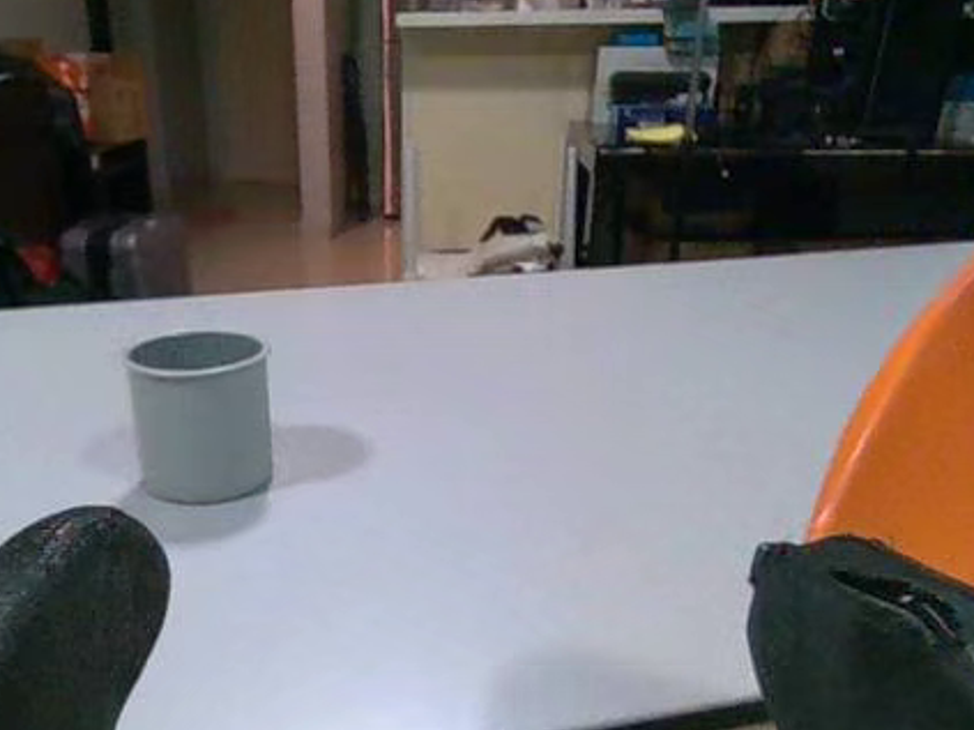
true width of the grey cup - 6.8 centimetres
